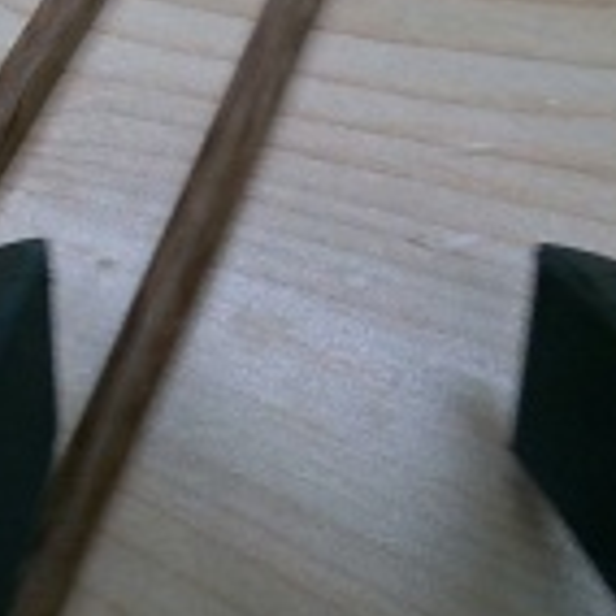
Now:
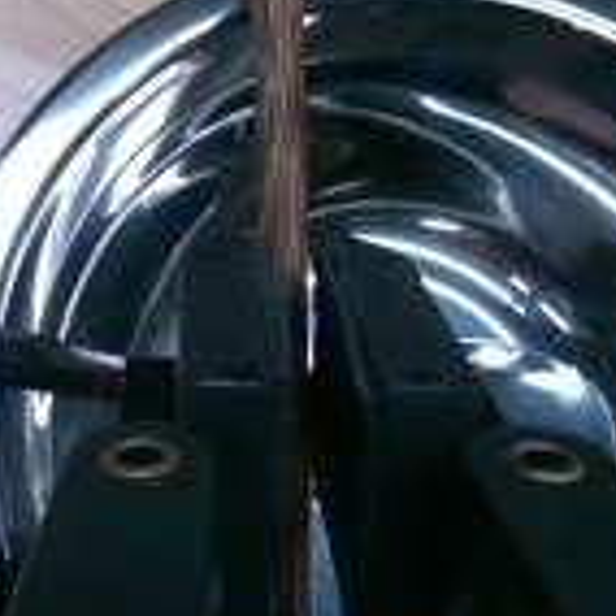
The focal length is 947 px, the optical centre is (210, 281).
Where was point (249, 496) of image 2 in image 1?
on the gripper
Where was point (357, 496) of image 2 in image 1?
on the gripper
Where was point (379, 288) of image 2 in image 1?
on the gripper
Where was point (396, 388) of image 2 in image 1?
on the gripper
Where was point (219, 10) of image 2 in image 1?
out of view
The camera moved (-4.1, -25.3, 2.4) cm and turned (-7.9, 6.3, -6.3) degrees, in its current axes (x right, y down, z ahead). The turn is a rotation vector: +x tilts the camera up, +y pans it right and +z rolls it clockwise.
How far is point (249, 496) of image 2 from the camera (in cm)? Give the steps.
Same point in image 1: it moves with the camera, so can't triangulate
Depth by eye ~ 7.9 cm
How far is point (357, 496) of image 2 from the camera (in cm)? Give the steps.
Same point in image 1: it moves with the camera, so can't triangulate
Depth by eye ~ 8.0 cm
